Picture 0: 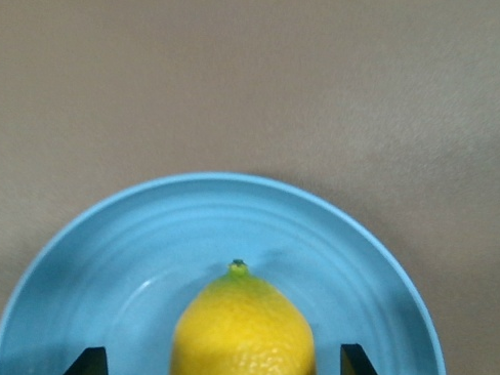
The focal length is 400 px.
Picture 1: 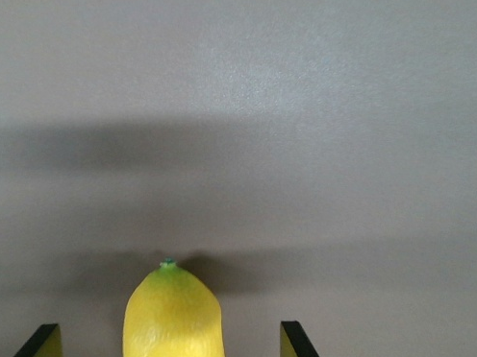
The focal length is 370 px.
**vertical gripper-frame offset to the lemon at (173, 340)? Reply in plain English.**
Target offset 0.8 inches down.

